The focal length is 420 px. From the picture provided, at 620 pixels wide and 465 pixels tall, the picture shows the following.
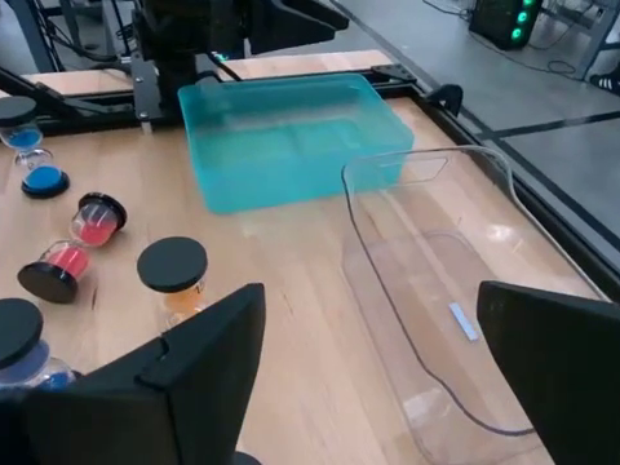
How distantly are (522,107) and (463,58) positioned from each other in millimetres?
706

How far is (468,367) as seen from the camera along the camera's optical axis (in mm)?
355

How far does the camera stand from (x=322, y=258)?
0.437 metres

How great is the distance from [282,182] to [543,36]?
149.53 inches

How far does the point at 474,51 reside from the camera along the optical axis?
3066mm

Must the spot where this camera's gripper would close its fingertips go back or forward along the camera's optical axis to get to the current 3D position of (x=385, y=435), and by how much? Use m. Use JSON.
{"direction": "forward", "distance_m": 0.205}

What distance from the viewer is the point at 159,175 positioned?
522 millimetres

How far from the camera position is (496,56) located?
3.010 meters

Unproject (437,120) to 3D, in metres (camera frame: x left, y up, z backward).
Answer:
(-0.199, 0.174, -0.642)

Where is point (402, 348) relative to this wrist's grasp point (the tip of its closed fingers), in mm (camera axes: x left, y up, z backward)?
(-64, -84, -258)

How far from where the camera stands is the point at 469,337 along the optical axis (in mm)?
376

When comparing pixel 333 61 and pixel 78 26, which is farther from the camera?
pixel 78 26

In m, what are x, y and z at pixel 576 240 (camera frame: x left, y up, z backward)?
(-0.302, -0.010, -0.454)

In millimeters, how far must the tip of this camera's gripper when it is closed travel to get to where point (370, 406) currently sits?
253

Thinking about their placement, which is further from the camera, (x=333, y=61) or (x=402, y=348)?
(x=333, y=61)

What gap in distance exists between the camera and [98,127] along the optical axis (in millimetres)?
577

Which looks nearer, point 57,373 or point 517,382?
point 517,382

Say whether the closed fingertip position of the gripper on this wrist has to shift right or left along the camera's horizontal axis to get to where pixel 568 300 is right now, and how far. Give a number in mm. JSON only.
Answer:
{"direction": "right", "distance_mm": 34}

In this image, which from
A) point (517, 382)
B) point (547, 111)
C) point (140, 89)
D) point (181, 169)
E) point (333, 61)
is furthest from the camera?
point (547, 111)

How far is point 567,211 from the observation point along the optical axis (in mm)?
1803

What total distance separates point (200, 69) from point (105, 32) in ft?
8.247

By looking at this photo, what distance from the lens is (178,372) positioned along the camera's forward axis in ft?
0.208

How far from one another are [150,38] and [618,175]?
7.601ft

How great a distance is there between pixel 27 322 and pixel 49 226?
22.6 centimetres

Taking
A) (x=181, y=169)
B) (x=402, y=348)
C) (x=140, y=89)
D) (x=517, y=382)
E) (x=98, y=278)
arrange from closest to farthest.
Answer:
1. (x=517, y=382)
2. (x=402, y=348)
3. (x=98, y=278)
4. (x=181, y=169)
5. (x=140, y=89)

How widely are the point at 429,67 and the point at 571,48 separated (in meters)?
1.364

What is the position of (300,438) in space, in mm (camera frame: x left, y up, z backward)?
(7, -152, -311)
